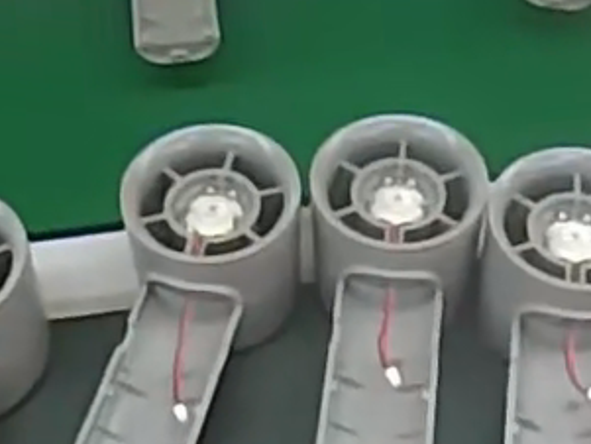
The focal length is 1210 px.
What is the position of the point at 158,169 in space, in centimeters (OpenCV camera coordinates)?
(-4.5, -1.7, 39.8)

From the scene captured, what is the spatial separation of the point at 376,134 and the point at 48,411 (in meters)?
0.145

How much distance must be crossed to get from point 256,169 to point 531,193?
91mm

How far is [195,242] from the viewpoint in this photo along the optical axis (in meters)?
0.394

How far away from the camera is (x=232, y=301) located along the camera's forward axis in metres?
0.388

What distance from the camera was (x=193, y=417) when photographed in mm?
368

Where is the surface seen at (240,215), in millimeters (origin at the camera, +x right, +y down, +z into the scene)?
(-18, -2, 398)

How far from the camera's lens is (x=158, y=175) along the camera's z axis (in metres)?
0.404

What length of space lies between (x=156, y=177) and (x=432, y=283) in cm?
9.8

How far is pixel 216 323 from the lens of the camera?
0.385 metres

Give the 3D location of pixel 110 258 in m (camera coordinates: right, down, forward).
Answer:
(-0.066, 0.013, 0.433)

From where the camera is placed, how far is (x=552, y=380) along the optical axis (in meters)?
0.385

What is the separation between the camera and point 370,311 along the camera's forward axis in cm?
39.5

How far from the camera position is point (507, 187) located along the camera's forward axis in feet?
1.288

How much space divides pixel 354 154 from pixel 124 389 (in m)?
0.106

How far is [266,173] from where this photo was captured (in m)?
0.403

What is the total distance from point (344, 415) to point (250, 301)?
5.1 cm
